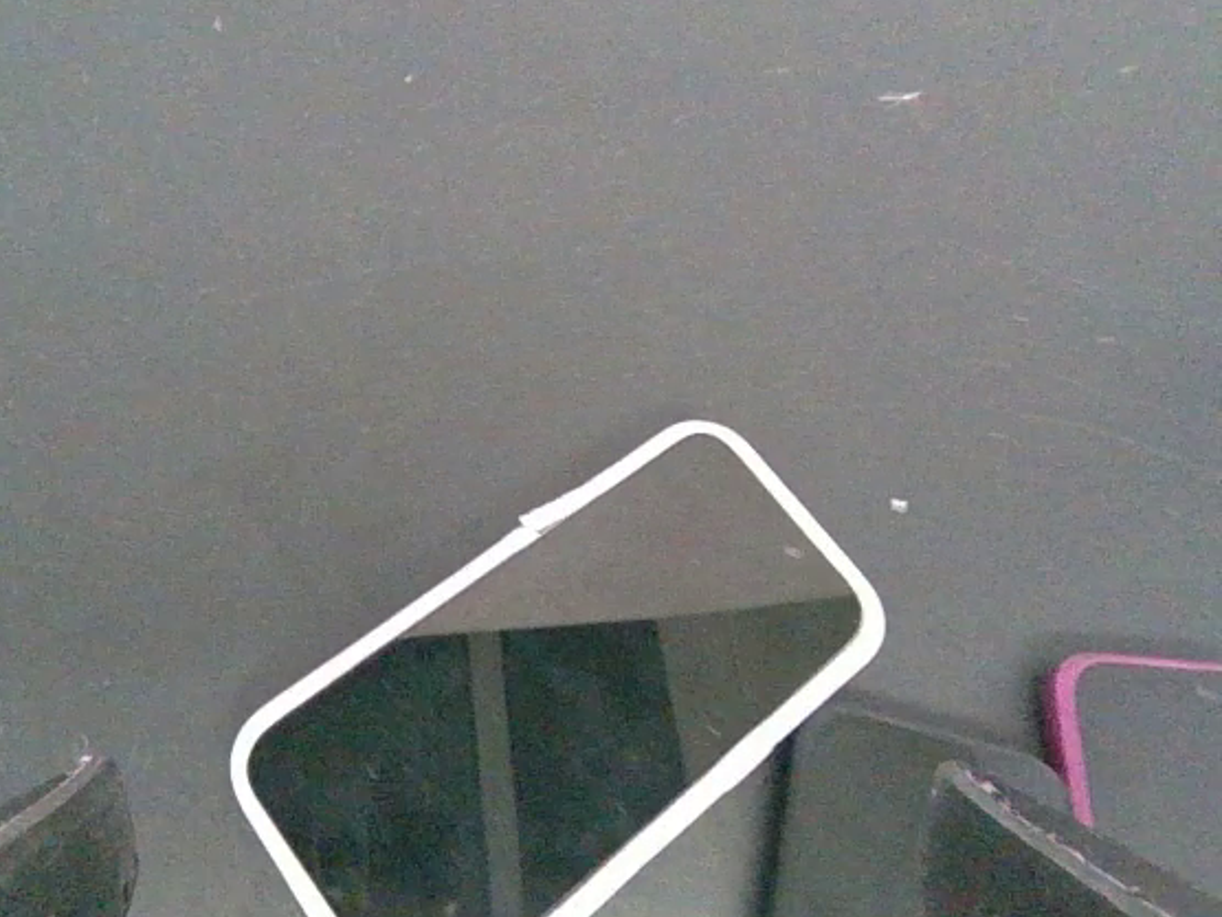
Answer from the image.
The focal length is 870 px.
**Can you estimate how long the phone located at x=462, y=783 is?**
157 mm.

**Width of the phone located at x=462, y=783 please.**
79 mm.

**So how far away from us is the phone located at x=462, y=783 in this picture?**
194 mm.

